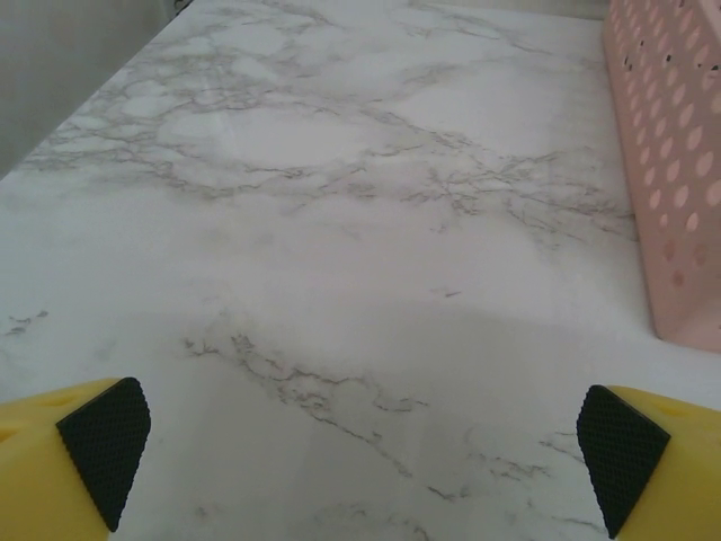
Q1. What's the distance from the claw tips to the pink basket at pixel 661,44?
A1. 22.5 centimetres

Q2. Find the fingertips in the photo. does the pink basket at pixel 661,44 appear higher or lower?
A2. higher

